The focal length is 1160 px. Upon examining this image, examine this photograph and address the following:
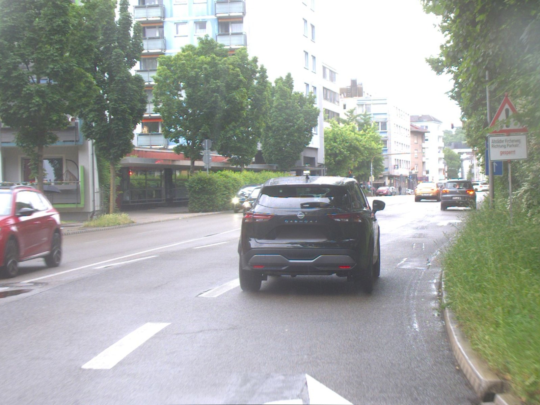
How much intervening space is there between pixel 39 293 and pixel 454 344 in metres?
6.87

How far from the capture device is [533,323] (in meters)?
8.75

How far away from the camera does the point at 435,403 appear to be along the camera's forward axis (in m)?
8.01

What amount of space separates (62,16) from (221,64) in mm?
26870

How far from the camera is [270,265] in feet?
48.5

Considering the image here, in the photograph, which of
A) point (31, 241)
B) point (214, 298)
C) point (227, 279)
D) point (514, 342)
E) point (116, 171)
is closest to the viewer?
point (514, 342)

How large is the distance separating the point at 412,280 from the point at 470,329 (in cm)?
683

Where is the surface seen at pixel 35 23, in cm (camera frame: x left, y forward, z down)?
(817, 4014, -618)

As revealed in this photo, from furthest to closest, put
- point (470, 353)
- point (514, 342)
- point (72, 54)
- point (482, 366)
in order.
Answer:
point (72, 54) → point (470, 353) → point (482, 366) → point (514, 342)

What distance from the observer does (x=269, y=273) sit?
49.0 ft

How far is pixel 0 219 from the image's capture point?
63.6 ft

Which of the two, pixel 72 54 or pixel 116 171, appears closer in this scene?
pixel 72 54

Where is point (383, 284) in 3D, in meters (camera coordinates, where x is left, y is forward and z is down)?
(-1.68, 17.18, 1.20)

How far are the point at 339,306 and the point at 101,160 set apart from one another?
3962 centimetres

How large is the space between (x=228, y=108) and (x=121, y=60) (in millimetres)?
17928

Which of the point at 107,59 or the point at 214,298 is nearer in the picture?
the point at 214,298

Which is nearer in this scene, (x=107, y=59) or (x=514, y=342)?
(x=514, y=342)

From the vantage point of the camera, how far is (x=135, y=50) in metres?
48.7

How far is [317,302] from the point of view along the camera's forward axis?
47.9 feet

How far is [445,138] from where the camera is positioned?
898 inches

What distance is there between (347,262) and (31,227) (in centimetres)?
698

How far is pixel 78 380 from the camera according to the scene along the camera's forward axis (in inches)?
347

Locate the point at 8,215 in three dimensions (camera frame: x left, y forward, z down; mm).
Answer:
(4438, 19612, 214)
